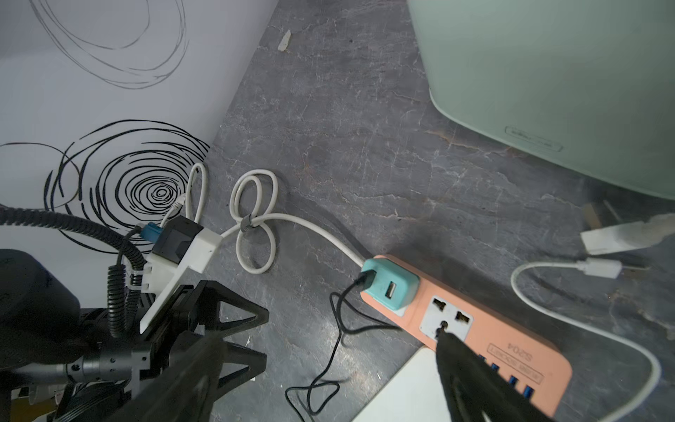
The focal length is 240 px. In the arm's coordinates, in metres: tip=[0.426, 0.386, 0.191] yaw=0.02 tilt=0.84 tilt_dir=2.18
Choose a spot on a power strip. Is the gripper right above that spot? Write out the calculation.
Power strip: pixel (524, 356)
Spot straight below the gripper: (406, 306)
Gap right in the image ≈ 0.073 m
Gap up in the image ≈ -0.030 m
Image right, in the arm's axes = (cos(yaw), sin(yaw)) = (cos(0.02), sin(0.02)) = (1.000, 0.020)
Image up, in the arm's axes = (-sin(yaw), cos(yaw)) = (-0.020, 1.000)
Move = gap right · image right + gap up · image up = 0.073 · (1.000, 0.020) + (-0.030) · (-0.020, 1.000) = (0.074, -0.029) m
Target = tip + move = (0.426, 0.386) + (0.074, -0.029) = (0.500, 0.357) m
Length of the move = √(0.074² + (-0.029)²) = 0.079 m
Lined up (within 0.02 m)? 0.079 ≥ 0.02, so no
